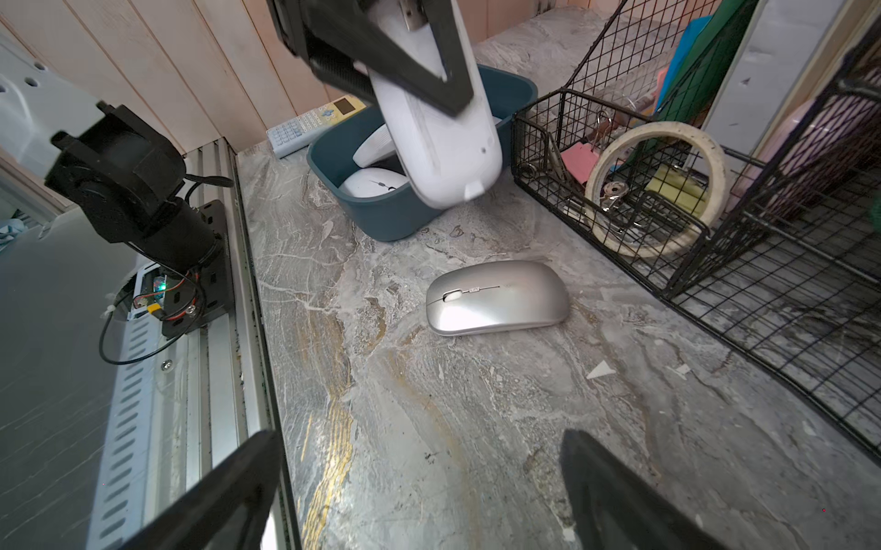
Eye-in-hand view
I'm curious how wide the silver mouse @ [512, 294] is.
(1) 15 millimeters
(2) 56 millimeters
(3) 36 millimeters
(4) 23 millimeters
2
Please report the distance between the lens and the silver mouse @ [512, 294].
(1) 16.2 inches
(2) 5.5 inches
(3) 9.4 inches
3
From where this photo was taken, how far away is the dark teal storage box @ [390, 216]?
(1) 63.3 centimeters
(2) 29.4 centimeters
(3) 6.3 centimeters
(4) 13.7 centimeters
2
